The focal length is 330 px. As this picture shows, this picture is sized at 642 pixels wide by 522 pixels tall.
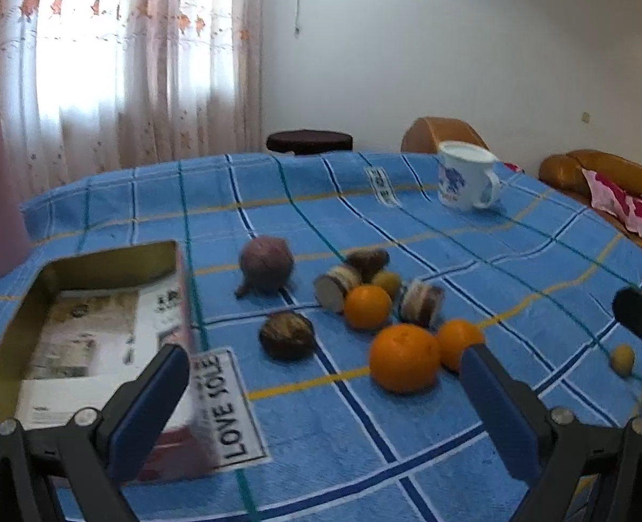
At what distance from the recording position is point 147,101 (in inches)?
46.32

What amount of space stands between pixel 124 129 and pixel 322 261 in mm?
1341

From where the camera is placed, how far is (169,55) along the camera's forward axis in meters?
1.26

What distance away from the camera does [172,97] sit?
140.3 cm

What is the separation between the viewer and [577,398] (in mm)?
173

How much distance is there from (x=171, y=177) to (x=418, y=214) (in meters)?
0.38

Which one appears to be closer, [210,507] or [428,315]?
[210,507]

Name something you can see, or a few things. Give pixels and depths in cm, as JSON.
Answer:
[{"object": "oranges", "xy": [404, 359], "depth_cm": 18.5}]

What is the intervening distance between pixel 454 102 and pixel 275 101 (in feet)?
4.76

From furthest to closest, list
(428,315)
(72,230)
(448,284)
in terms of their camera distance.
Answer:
(72,230) → (448,284) → (428,315)

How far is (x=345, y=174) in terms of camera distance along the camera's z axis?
511 millimetres

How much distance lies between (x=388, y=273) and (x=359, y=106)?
242.7cm

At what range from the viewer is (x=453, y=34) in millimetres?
1934

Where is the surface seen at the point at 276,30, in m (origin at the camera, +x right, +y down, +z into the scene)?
(-0.361, -1.853, 2.138)

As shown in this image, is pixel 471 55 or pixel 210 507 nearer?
pixel 210 507

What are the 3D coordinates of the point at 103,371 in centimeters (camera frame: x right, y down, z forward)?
(-15.7, 8.1, 18.8)

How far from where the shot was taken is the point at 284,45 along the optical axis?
2.20 meters

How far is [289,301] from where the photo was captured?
0.28 meters
